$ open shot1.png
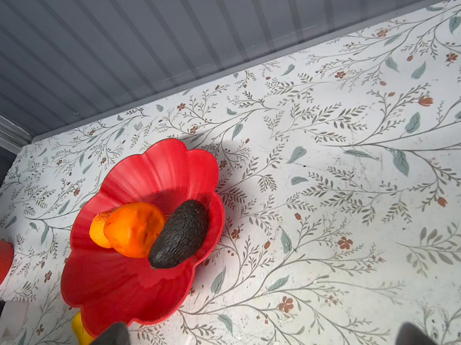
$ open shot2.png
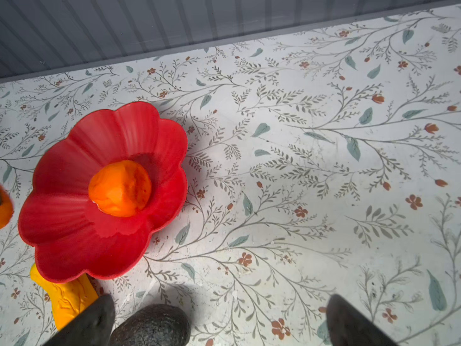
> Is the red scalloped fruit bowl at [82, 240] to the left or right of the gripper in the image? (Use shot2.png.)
Left.
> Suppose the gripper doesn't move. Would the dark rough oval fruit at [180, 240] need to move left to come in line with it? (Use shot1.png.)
No.
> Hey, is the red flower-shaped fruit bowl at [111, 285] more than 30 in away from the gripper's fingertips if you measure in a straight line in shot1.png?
No.
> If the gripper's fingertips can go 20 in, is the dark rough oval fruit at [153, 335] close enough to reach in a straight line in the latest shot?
Yes.
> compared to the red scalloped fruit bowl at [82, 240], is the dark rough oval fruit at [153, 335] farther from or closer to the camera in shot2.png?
Closer.
